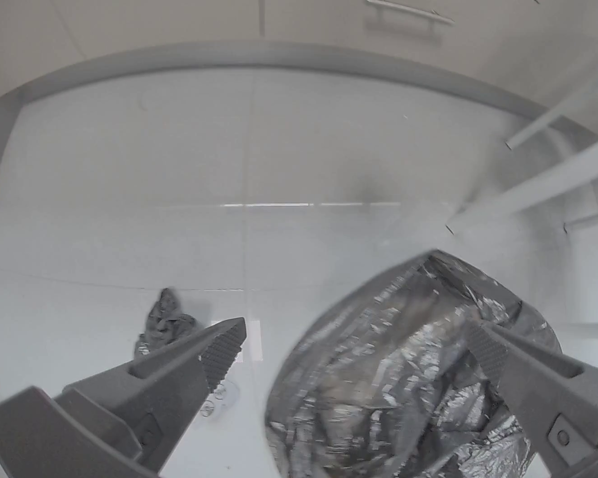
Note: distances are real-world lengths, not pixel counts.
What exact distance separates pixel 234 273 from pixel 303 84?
40.4 cm

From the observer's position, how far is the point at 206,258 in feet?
1.240

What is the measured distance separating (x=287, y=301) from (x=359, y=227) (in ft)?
0.566

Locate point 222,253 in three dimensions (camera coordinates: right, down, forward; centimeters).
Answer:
(-12.3, 2.4, 38.1)

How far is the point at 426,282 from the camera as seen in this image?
0.515 feet

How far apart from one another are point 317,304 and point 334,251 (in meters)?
0.090

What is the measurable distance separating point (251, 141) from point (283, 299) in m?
0.284

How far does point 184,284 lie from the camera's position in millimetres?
369

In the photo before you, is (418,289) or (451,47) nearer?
(418,289)

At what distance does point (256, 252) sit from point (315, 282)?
0.350 ft

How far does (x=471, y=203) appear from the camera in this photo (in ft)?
1.369

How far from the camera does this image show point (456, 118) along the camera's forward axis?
0.454m

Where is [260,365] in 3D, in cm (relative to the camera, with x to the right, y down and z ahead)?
(-6.6, 19.9, 35.5)

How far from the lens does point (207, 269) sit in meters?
0.375

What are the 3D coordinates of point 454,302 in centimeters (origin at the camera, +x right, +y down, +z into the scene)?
(10.6, 4.8, 14.0)

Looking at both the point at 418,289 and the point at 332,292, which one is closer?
the point at 418,289

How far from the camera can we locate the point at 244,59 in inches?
16.92

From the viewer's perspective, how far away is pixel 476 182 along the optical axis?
42.6cm

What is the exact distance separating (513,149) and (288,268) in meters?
0.688

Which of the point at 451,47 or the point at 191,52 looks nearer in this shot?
the point at 451,47

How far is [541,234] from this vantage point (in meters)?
0.413
